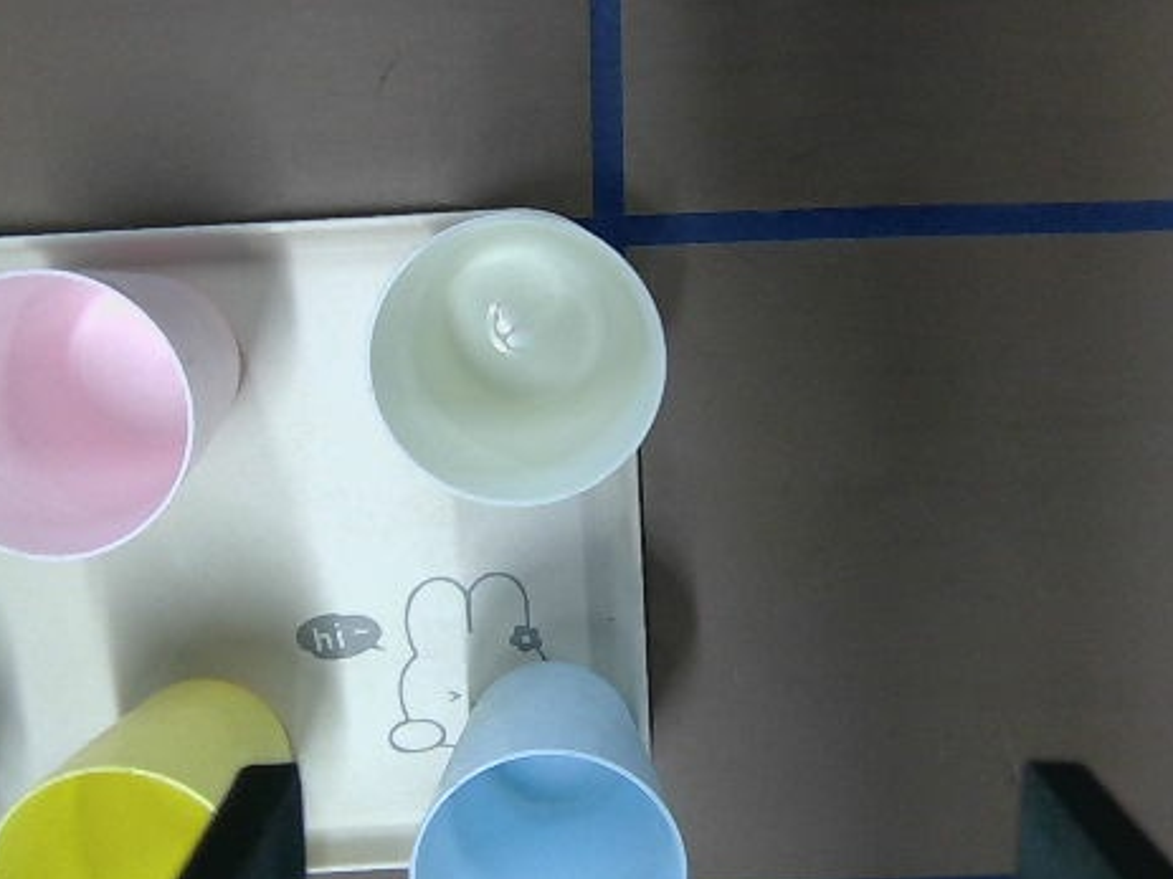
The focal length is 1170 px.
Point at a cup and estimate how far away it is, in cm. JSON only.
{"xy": [551, 860], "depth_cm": 37.6}
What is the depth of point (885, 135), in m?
0.369
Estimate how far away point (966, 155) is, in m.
0.371
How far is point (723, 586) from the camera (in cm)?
39.4
